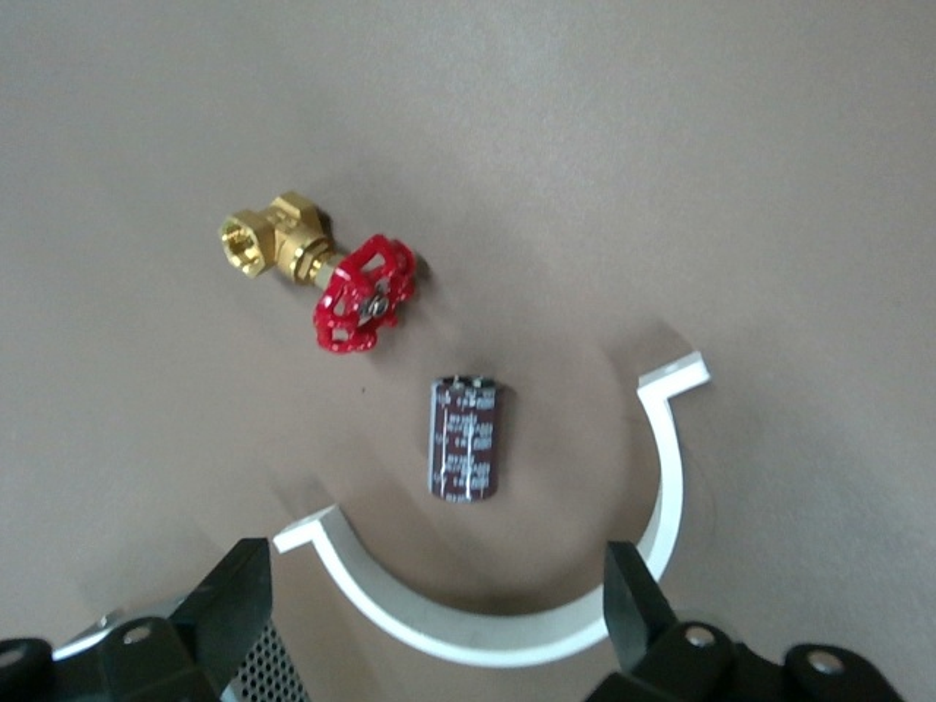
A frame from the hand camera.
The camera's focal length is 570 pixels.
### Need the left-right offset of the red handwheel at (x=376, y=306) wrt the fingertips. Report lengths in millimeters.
left by 27 millimeters

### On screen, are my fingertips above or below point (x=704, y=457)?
below

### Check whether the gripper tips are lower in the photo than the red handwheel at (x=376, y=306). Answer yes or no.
yes

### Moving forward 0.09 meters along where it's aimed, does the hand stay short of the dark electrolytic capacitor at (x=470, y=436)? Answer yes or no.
no

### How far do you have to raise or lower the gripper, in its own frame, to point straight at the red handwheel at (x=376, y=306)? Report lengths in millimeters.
up by 77 millimeters

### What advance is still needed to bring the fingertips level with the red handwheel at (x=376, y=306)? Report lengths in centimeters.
6.3 centimeters

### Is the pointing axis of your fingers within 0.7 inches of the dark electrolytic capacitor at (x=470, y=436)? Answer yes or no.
no

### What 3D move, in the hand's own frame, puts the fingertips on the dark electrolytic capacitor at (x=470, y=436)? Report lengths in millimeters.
right by 9 millimeters, up by 26 millimeters and forward by 60 millimeters

